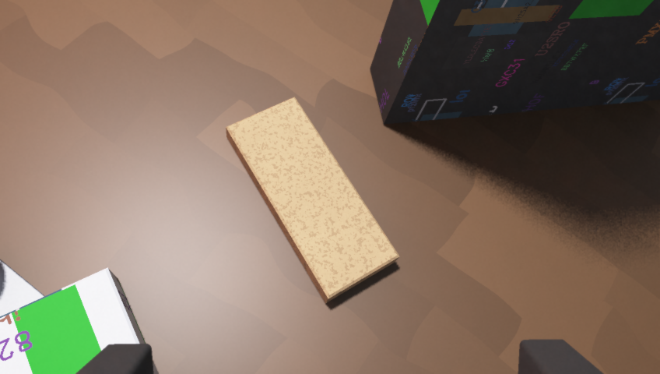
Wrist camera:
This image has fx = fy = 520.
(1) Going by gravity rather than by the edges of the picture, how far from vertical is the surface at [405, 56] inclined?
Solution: About 0°
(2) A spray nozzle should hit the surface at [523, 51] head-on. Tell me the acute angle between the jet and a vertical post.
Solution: About 90°
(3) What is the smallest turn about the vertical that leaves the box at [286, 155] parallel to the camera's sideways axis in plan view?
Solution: About 58°
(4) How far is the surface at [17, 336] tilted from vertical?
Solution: About 90°
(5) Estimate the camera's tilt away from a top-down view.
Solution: About 25°
